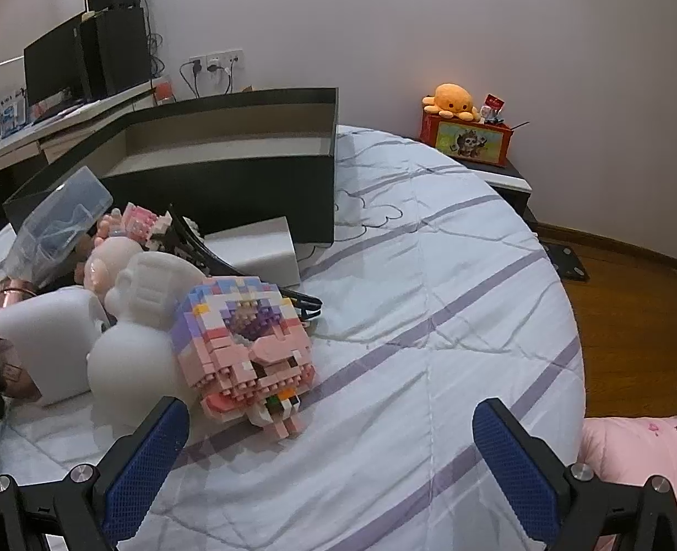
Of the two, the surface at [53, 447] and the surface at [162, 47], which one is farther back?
surface at [162, 47]
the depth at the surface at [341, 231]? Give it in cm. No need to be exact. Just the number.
22
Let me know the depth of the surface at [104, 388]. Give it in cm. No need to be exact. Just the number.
10
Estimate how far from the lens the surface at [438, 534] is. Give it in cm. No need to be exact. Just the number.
8
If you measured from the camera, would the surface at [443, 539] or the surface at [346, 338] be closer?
surface at [443, 539]
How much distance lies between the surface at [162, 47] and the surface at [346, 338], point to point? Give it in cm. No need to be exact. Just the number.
160
